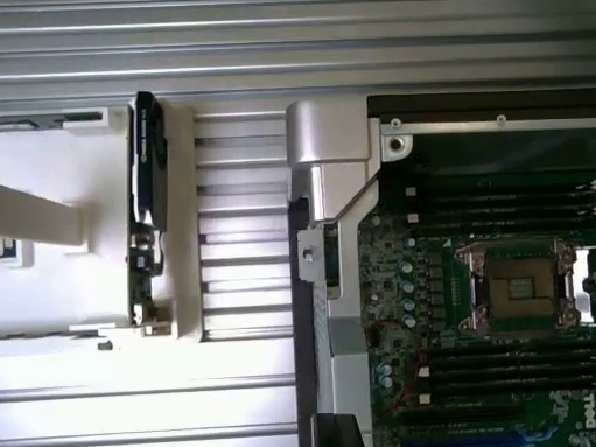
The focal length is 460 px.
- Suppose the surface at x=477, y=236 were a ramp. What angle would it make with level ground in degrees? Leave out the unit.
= 3
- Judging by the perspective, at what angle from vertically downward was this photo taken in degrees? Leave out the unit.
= 7
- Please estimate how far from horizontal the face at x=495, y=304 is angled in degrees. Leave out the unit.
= 4
